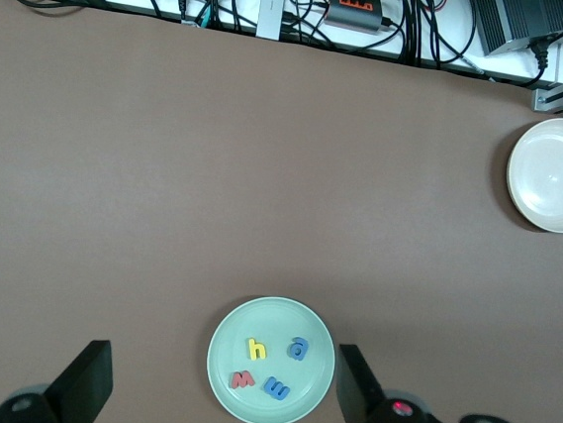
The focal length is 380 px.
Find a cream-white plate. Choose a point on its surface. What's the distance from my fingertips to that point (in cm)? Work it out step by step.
Where the fingertips would meet: at (225, 363), depth ≈ 16.4 cm
Cream-white plate: at (538, 174), depth ≈ 67.5 cm
Ahead = object depth - fingertip depth = 67.5 - 16.4 = 51.1 cm
Right of the fingertips ≈ 52.4 cm
Down from the fingertips ≈ -13.9 cm
Straight-line distance = √(ahead² + right² + down²) = √(51.1² + 52.4² + (-13.9)²) = 74.5 cm
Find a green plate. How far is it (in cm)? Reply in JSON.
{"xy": [271, 318], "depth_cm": 61.5}
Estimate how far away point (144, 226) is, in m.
0.607
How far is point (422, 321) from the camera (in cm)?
64.6
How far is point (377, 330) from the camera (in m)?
0.637
